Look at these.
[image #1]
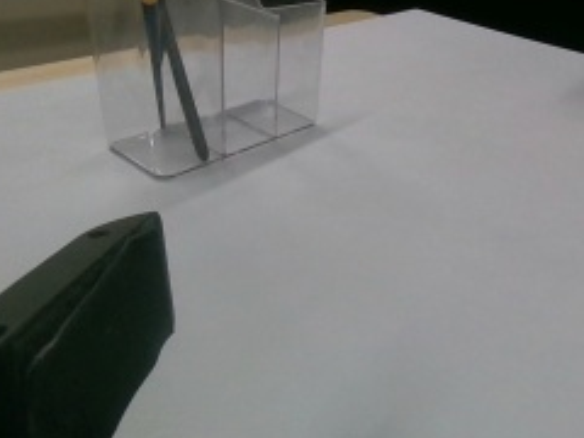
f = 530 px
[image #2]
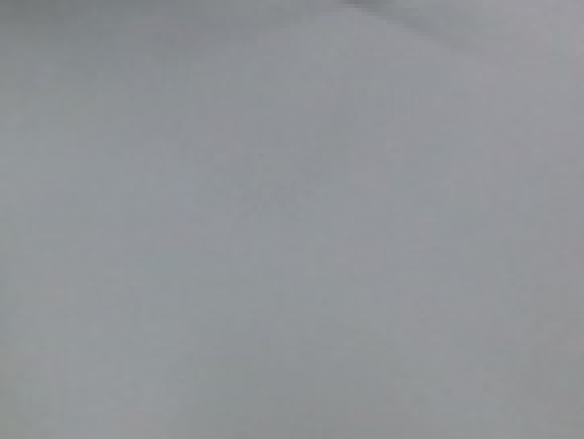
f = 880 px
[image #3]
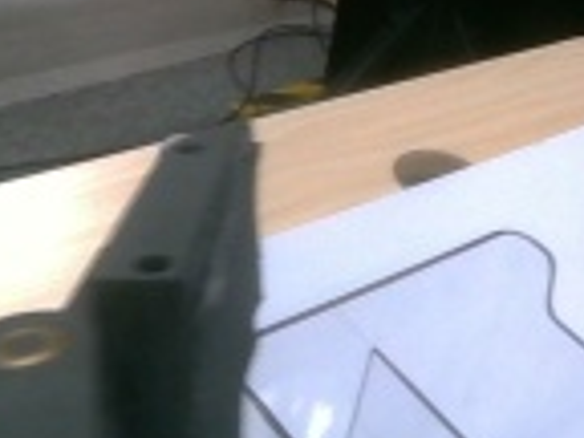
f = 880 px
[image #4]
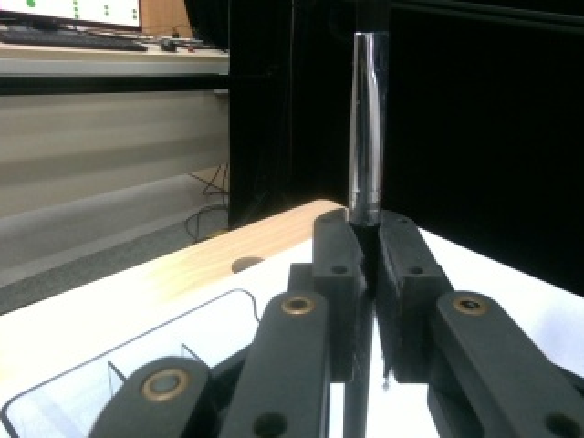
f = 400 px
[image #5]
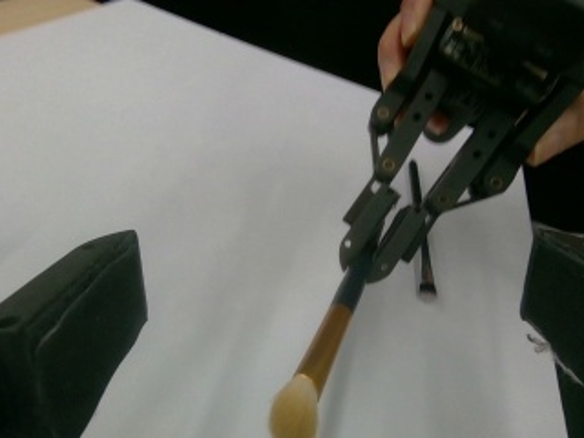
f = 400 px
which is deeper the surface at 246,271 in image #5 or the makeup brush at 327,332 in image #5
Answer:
the surface at 246,271 in image #5
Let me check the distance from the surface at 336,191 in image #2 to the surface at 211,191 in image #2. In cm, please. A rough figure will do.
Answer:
4 centimeters
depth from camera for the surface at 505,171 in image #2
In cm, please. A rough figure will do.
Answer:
26 centimeters
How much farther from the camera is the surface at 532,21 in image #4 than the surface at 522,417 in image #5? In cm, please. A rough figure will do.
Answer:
68 centimeters
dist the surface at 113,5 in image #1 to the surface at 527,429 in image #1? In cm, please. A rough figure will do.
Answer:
26 centimeters
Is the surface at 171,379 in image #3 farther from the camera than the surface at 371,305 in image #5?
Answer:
no
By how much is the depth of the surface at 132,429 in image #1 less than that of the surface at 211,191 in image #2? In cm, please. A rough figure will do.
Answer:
8 centimeters
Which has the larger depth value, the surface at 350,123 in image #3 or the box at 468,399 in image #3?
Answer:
the surface at 350,123 in image #3
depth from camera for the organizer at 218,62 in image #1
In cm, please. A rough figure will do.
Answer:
29 centimeters
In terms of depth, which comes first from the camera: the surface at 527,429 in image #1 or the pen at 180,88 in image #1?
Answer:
the surface at 527,429 in image #1
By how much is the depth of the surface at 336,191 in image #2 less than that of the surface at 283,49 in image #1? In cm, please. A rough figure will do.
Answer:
6 centimeters
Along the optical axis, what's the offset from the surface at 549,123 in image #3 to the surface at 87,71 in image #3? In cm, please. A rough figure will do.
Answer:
126 centimeters
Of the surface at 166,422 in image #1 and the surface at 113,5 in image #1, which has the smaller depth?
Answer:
the surface at 166,422 in image #1
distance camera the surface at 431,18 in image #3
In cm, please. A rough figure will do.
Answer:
152 centimeters
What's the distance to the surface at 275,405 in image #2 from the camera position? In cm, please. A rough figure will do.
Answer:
20 centimeters
